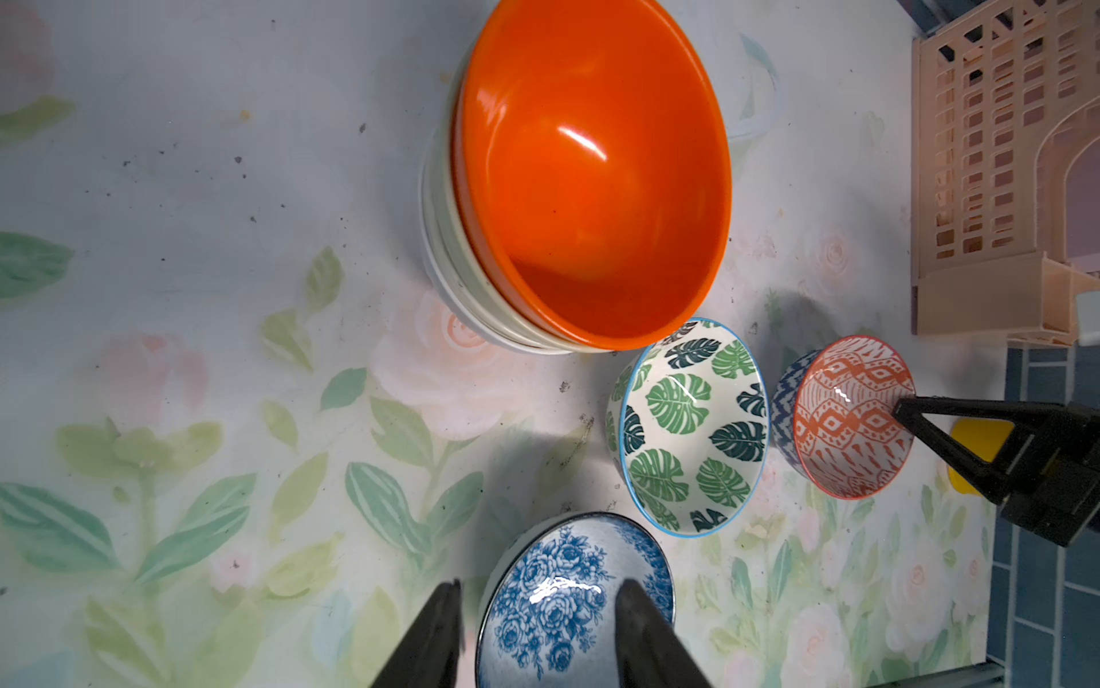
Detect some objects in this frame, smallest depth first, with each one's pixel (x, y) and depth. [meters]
1. white bowl: [474, 287]; 0.135 m
2. orange bowl: [591, 170]; 0.175 m
3. blue floral bowl: [547, 605]; 0.236 m
4. green leaf pattern bowl: [688, 425]; 0.283 m

